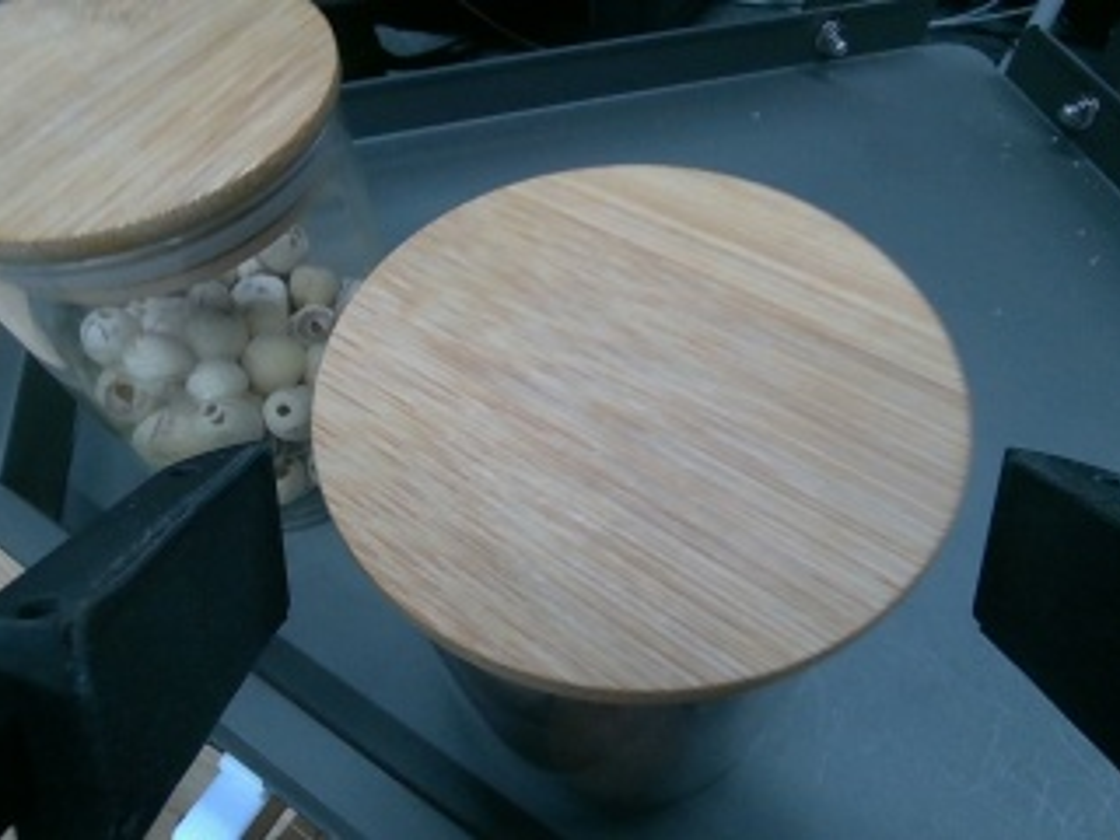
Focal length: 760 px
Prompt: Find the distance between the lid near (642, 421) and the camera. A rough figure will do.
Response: Approx. 8 cm

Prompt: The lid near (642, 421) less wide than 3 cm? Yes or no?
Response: No

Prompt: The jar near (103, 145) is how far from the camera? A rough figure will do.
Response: Approx. 10 cm

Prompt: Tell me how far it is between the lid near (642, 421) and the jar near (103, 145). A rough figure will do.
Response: Approx. 8 cm

